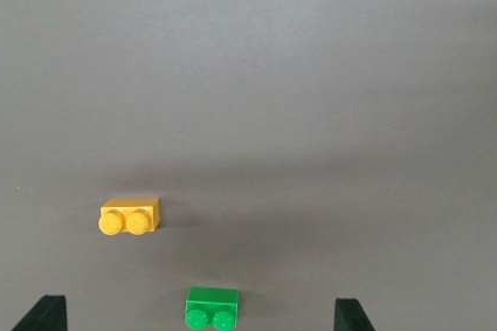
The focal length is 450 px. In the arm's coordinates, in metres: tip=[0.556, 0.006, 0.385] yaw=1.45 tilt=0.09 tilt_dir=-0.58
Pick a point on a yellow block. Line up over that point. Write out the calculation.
Yellow block: at (136, 215)
Going straight down, the gripper lands at: (235, 133)
Error right in the picture ≈ -0.114 m
Error up in the picture ≈ -0.084 m
Picture right, in the arm's axes = (cos(yaw), sin(yaw)) = (cos(1.45), sin(1.45)) = (0.121, 0.993)
Picture up, in the arm's axes = (-sin(yaw), cos(yaw)) = (-0.993, 0.121)
Move = error right × picture right + error up × picture up = -0.114 × (0.121, 0.993) + (-0.084) × (-0.993, 0.121) = (0.070, -0.123) m
New position = tip + move = (0.556, 0.006) + (0.070, -0.123) = (0.626, -0.117) m
Distance to move = √(0.070² + (-0.123)²) = 0.142 m
Lined up before moving (within 0.02 m)? 0.142 ≥ 0.02, so no
